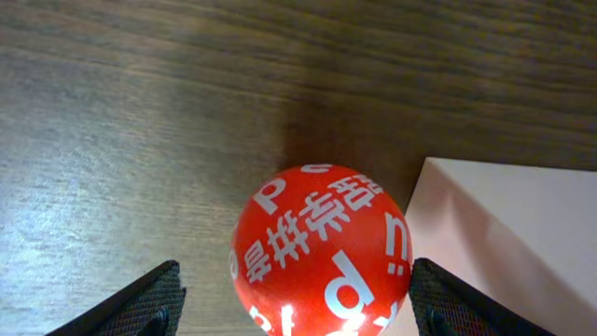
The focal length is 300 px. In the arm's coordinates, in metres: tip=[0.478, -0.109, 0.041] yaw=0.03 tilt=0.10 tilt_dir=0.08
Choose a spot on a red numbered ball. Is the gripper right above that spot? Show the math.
Red numbered ball: at (322, 251)
Where the gripper would land: (296, 276)
Gap right in the picture ≈ 0.007 m
Gap up in the picture ≈ 0.017 m
Picture right, in the arm's axes = (cos(yaw), sin(yaw)) = (cos(0.03), sin(0.03)) = (1.000, 0.030)
Picture up, in the arm's axes = (-sin(yaw), cos(yaw)) = (-0.030, 1.000)
Move = gap right × picture right + gap up × picture up = 0.007 × (1.000, 0.030) + 0.017 × (-0.030, 1.000) = (0.006, 0.017) m
Target = tip + move = (0.478, -0.109) + (0.006, 0.017) = (0.484, -0.092) m
Distance to move = √(0.006² + 0.017²) = 0.018 m
Lined up (within 0.02 m)? 0.018 < 0.02, so yes
